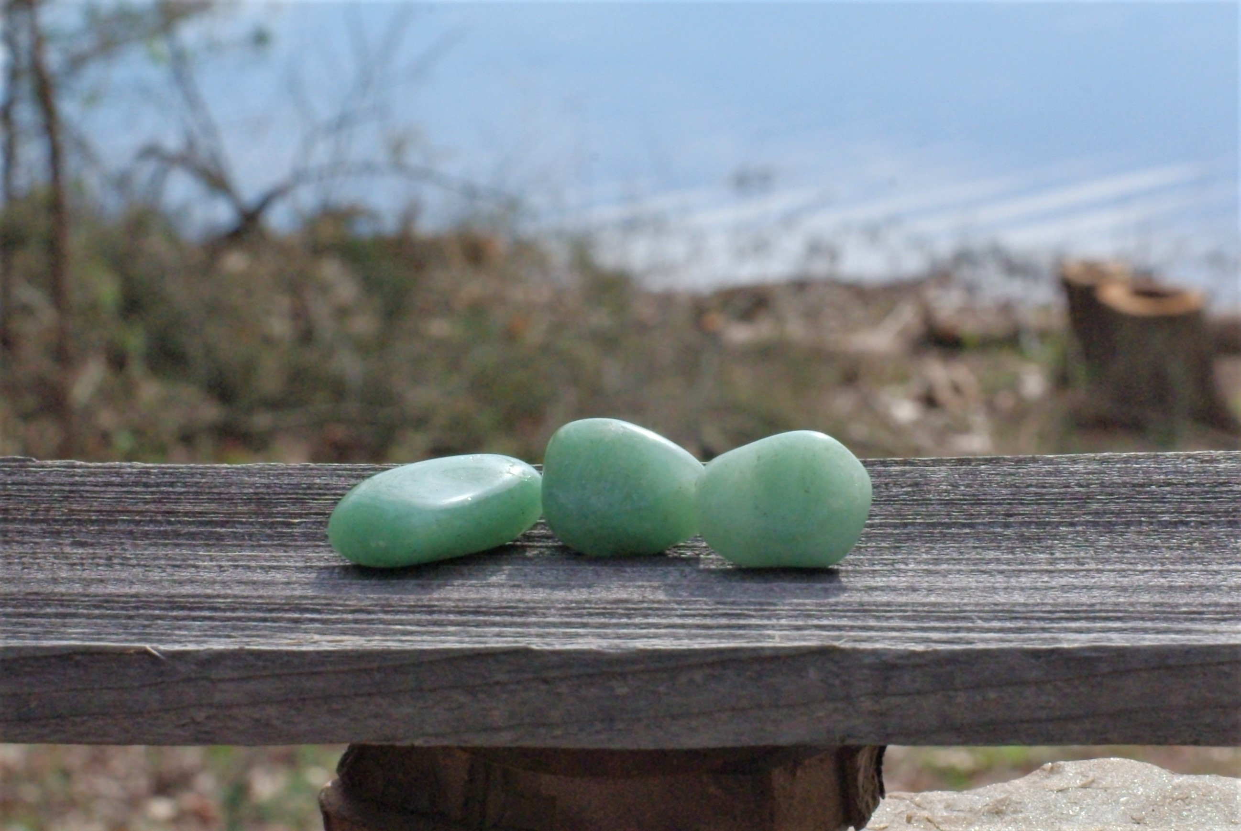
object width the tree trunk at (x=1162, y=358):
0.27 meters
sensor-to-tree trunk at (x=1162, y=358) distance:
4.67 meters
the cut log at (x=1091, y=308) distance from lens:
4.79 meters
